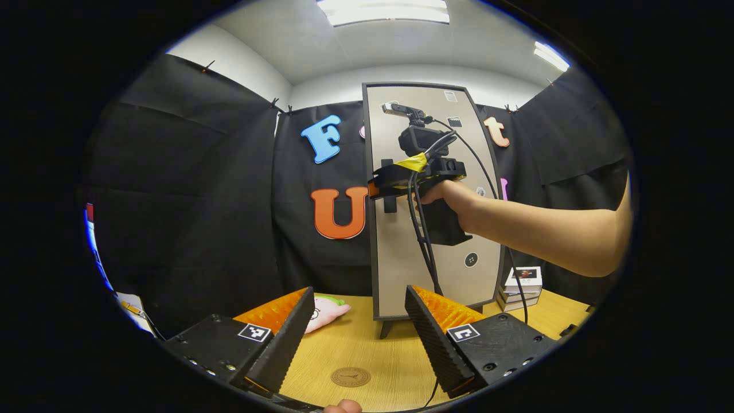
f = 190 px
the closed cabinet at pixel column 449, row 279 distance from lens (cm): 40.7
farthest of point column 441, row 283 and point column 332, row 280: point column 332, row 280
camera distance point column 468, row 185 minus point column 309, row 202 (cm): -54.3
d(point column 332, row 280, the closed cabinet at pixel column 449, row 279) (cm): 73.4
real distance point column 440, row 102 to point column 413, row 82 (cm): 13.0
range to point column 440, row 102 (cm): 43.4
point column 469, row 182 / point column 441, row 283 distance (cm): 30.4
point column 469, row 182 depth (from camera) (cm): 41.5
